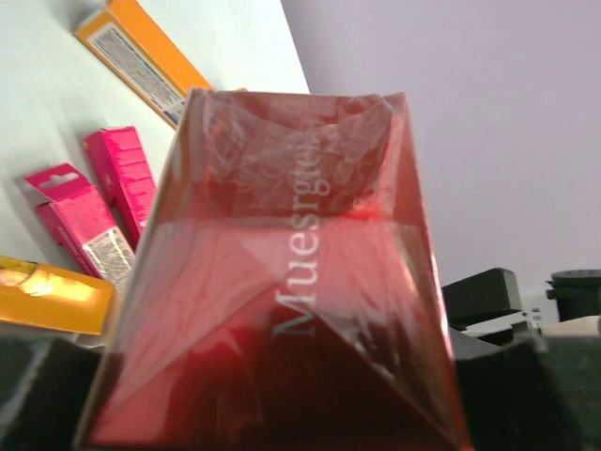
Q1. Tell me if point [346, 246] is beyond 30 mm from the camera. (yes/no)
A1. yes

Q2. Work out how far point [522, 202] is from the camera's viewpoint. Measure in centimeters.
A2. Point [522, 202] has a depth from the camera of 73.8 cm.

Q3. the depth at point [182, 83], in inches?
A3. The estimated depth of point [182, 83] from the camera is 14.5 in.

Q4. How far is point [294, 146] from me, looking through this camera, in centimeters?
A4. The distance between the lens and point [294, 146] is 8.9 cm.

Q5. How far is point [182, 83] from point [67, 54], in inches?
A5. A string stretched from point [182, 83] to point [67, 54] would measure 3.9 in.

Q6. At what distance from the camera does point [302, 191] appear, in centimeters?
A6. In this image, the depth of point [302, 191] is roughly 7.9 cm.

